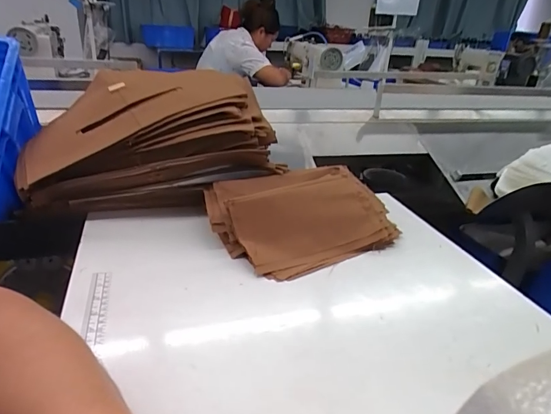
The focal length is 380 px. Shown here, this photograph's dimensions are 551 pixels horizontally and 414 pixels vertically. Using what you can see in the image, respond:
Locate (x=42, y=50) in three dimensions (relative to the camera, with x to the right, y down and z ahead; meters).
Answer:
(-0.918, -0.614, 1.495)

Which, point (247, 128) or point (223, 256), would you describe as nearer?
point (223, 256)

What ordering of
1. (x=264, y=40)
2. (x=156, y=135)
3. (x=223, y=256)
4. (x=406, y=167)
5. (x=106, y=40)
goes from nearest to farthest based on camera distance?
(x=223, y=256)
(x=156, y=135)
(x=406, y=167)
(x=106, y=40)
(x=264, y=40)

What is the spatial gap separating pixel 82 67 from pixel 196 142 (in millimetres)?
787

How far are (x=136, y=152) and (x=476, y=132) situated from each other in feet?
3.273

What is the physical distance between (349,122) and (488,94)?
1.733 feet

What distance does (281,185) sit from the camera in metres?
0.561

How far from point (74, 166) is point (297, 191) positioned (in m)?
0.329

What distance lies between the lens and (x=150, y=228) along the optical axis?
0.553 m

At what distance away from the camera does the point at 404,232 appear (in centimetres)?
59.5

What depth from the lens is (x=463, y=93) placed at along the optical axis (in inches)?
48.33

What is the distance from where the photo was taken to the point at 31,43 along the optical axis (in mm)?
1452

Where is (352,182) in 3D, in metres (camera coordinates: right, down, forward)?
(0.118, -0.037, 0.601)

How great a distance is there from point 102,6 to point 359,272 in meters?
1.538

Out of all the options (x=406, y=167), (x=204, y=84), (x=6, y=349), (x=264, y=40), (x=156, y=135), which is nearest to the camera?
(x=6, y=349)

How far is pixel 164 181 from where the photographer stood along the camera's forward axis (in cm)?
57.5

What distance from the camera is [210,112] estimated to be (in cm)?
59.2

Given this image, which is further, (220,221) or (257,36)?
(257,36)

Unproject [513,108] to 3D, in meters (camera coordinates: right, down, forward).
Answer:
(0.766, -0.317, 1.297)

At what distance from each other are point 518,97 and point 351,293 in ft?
3.781

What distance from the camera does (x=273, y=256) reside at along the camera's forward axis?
0.502 m

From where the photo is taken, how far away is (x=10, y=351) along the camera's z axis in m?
0.253
